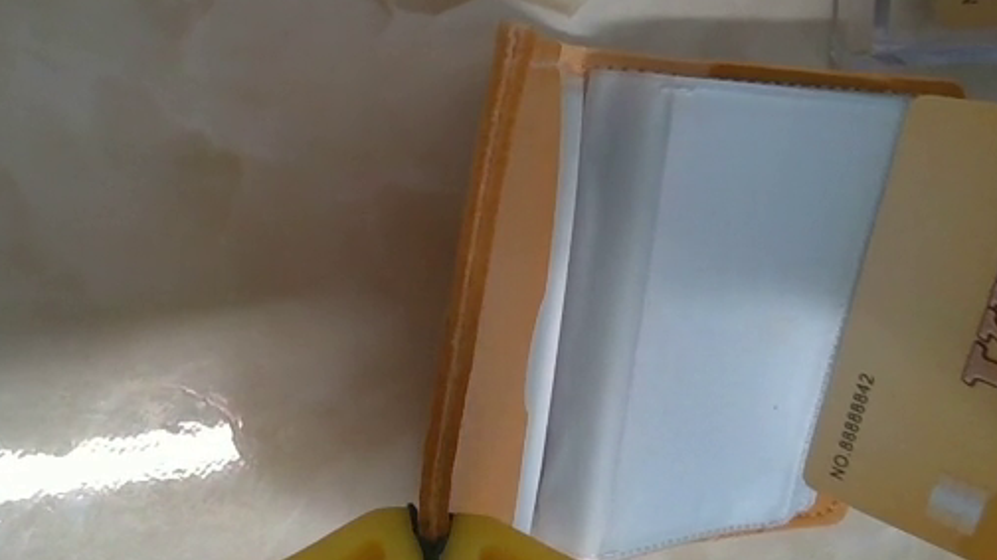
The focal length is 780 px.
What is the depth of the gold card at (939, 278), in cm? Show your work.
Actual size ~ 8.5 cm
Endpoints: (939, 99), (939, 547)
Size in the image = 547 - 99 = 448 px
Distance = focal length * actual size / size in the image = 780 * 8.5 / 448 = 14.8 cm
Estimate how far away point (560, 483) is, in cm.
15.2
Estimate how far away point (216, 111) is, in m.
0.117
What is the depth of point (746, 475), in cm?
16.0
